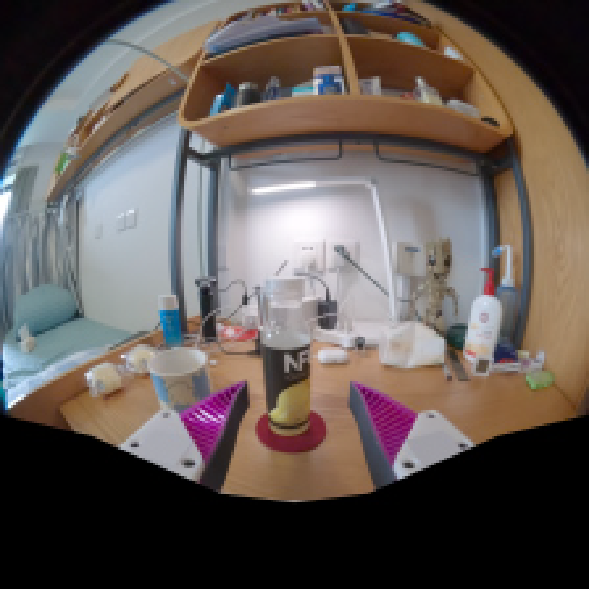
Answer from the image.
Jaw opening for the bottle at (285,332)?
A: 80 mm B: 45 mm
B: 45 mm
